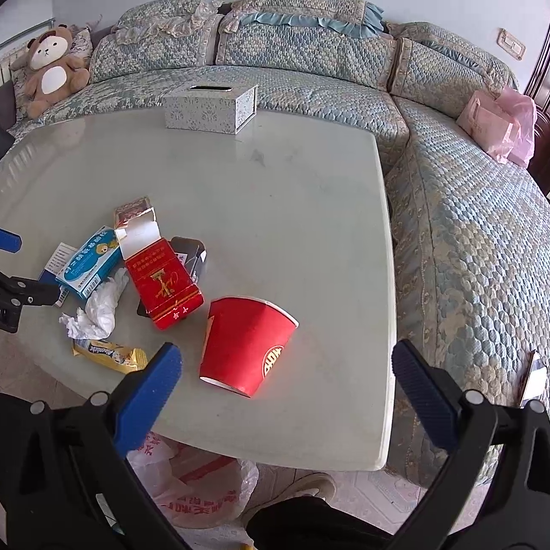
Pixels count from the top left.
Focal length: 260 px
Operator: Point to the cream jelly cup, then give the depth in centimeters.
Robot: I don't see the cream jelly cup anywhere in the frame.
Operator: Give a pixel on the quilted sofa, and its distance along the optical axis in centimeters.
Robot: x=478, y=236, 48.8 centimeters
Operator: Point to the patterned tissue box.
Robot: x=210, y=108
